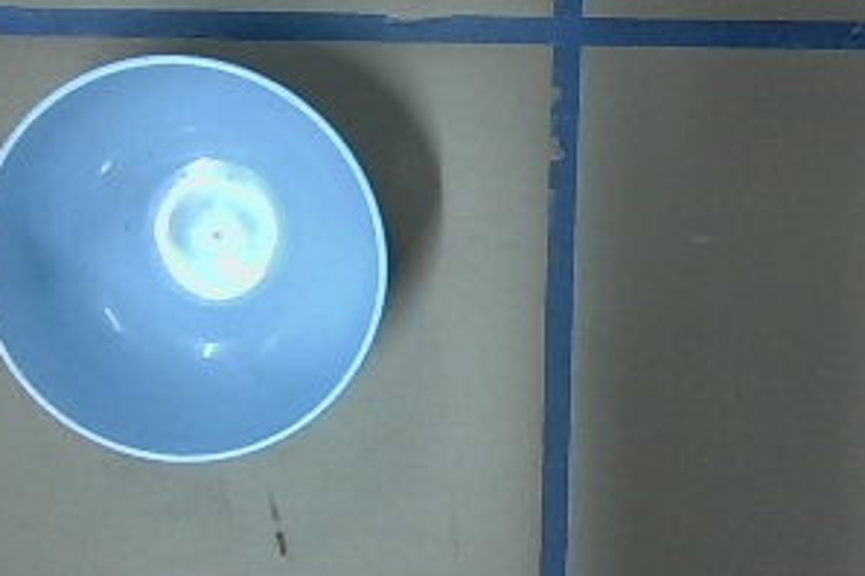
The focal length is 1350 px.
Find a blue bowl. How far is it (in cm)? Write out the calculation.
Location: (179, 231)
Edges: (180, 56), (180, 461)
Apparent size = 461 - 56 = 405 px
True size ≈ 13.5 cm
Distance = focal length * true size / apparent size = 1350 * 13.5 / 405 = 45.0 cm
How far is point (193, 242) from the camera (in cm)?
49.3
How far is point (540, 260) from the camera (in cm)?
49.4
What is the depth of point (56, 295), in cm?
47.2
